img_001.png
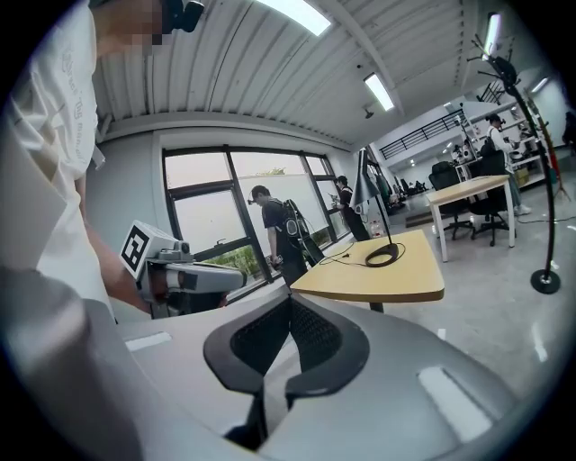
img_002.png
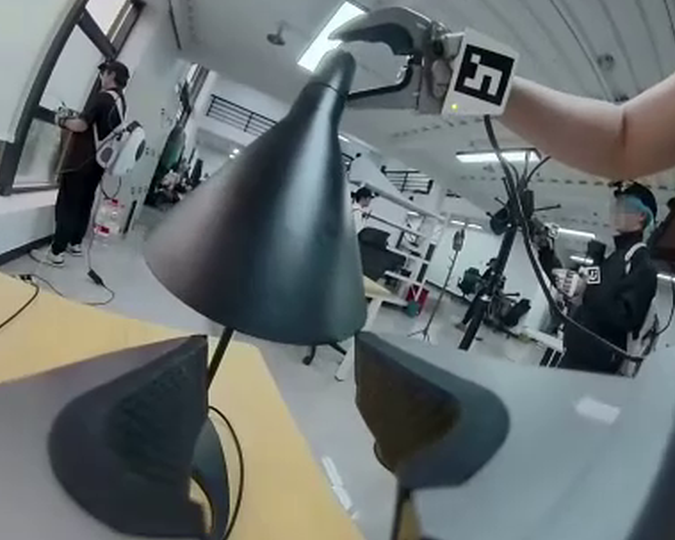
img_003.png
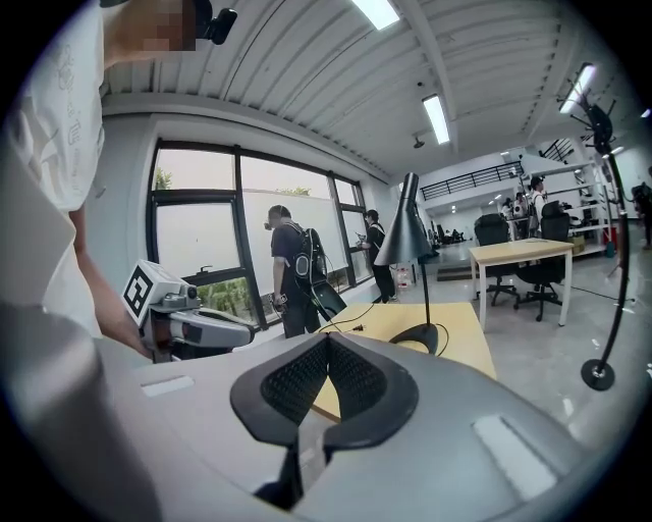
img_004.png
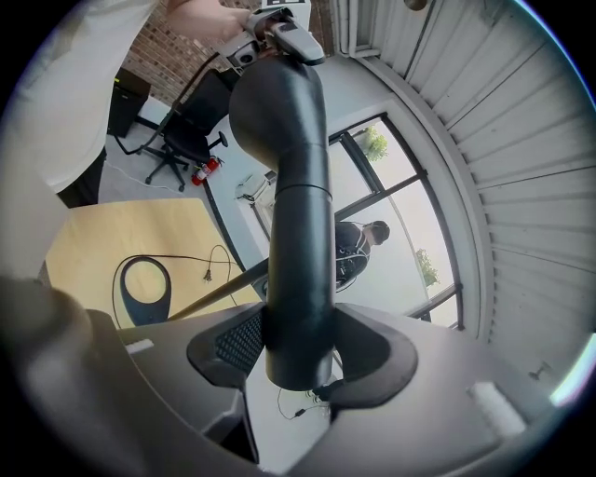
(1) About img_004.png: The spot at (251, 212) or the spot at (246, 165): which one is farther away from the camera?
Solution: spot at (251, 212)
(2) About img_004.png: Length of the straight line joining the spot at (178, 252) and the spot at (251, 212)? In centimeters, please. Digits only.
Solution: 145
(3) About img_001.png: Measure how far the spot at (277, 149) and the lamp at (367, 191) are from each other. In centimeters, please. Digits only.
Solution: 247
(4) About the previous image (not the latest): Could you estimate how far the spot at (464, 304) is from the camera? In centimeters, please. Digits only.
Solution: 52
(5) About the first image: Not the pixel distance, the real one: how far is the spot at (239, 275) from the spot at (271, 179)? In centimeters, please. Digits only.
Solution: 231
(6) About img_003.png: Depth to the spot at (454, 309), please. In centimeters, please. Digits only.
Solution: 50
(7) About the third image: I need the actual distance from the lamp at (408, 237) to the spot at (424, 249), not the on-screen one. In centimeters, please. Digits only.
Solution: 5
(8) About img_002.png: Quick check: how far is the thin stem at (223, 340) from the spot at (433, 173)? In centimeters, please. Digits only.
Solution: 487
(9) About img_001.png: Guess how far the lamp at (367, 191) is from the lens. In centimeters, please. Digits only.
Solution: 51
